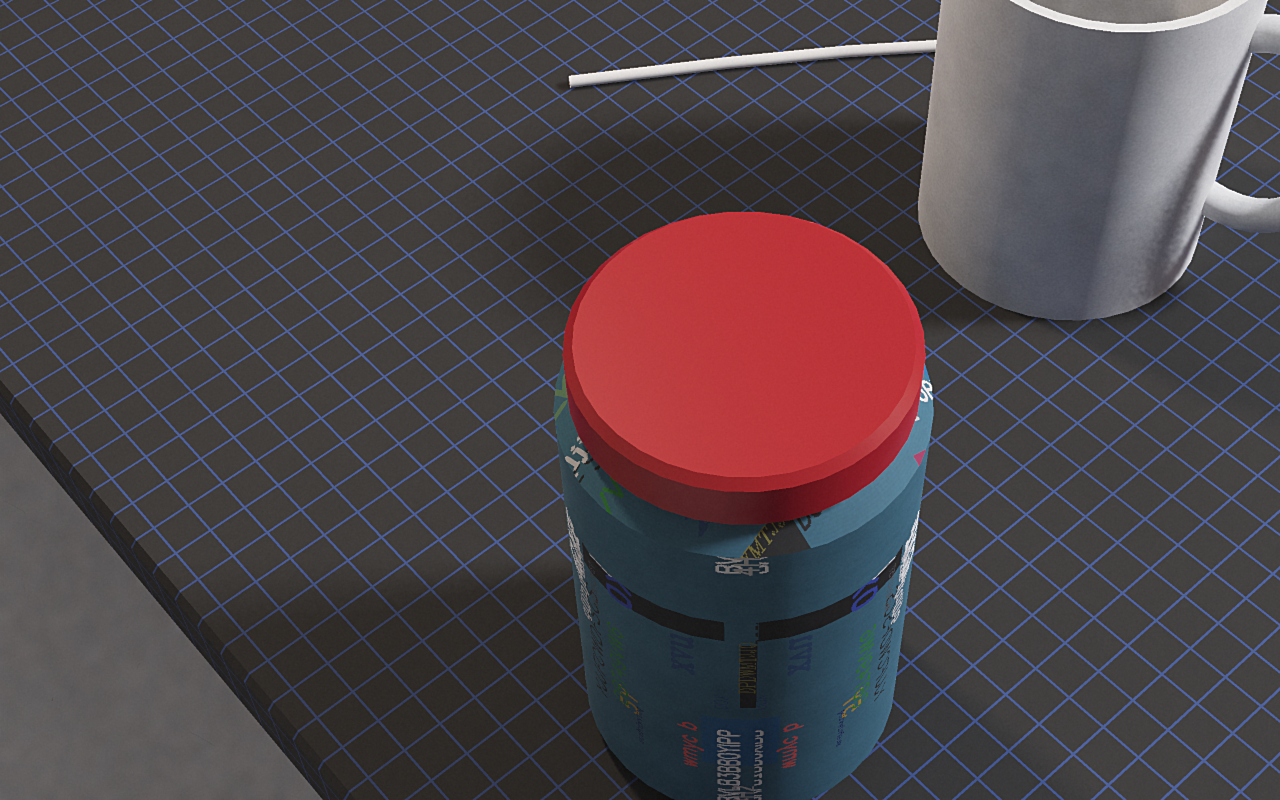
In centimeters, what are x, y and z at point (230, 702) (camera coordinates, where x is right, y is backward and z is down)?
(-31.0, -143.1, 22.9)

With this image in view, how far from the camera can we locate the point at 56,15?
0.657 metres

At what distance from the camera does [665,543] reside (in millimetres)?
371

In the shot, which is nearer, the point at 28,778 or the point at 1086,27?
the point at 1086,27

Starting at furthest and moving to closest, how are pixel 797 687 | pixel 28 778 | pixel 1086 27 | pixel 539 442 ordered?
pixel 28 778
pixel 539 442
pixel 1086 27
pixel 797 687

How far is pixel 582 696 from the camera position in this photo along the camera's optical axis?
1.595ft

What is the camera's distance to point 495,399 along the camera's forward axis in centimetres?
54.7

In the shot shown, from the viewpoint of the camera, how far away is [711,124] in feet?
2.009

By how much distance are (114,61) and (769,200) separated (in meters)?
0.230

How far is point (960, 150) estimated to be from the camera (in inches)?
20.89

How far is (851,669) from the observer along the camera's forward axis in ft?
1.374

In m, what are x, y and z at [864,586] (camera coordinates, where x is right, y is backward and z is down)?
(0.047, -0.393, 0.039)

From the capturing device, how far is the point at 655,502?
0.368m

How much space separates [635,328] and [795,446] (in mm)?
43

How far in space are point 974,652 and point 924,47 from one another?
0.228m

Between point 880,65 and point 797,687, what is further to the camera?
point 880,65

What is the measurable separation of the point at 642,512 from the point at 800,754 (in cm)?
9.7

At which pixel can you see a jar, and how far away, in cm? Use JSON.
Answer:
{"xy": [742, 500], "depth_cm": 35.9}
